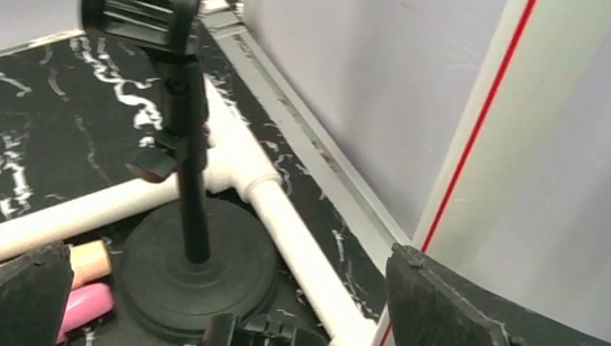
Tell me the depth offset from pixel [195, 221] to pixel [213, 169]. 3.3 inches
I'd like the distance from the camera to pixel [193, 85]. 10.2 inches
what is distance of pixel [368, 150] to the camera 19.0 inches
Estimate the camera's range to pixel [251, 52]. 23.2 inches
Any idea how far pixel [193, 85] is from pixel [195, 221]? 4.3 inches
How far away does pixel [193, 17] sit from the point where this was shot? 8.8 inches
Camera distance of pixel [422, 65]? 15.1 inches
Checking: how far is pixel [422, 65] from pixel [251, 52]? 9.9 inches
